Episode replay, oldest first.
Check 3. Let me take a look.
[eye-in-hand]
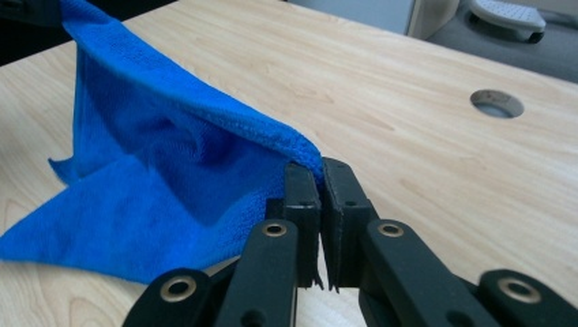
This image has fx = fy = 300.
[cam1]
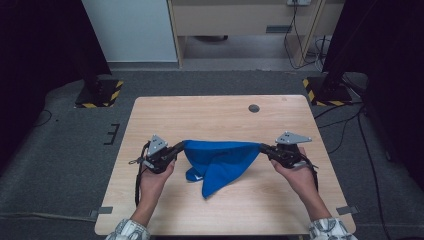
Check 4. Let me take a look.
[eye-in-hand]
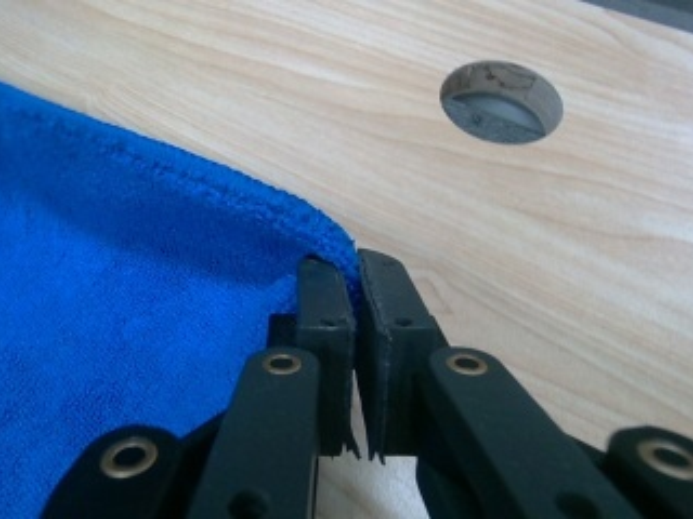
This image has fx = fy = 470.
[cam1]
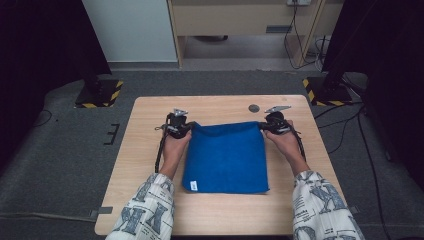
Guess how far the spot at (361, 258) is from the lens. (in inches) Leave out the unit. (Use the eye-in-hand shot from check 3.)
2.9
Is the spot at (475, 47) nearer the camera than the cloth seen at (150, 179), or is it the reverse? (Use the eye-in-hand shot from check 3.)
cloth seen at (150, 179)
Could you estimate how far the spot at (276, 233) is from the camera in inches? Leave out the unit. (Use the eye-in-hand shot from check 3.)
2.7
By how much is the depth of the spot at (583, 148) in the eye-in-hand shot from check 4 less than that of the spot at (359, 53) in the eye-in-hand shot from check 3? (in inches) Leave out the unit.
7.8
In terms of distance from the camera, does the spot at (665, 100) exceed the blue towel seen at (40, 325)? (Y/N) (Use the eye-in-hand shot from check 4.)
Y
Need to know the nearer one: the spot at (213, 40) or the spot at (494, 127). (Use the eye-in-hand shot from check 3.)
spot at (494, 127)
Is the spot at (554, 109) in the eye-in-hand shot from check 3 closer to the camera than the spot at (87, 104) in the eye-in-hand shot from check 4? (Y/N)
N
